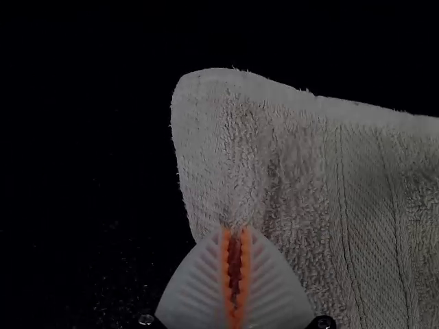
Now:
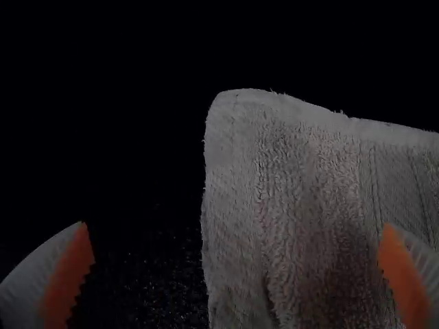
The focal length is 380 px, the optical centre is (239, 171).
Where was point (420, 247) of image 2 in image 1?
on the gripper
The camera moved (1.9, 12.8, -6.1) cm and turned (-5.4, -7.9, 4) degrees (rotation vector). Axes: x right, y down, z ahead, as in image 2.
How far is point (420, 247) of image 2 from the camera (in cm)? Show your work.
Same point in image 1: it moves with the camera, so can't triangulate
Depth by eye ≈ 9.8 cm
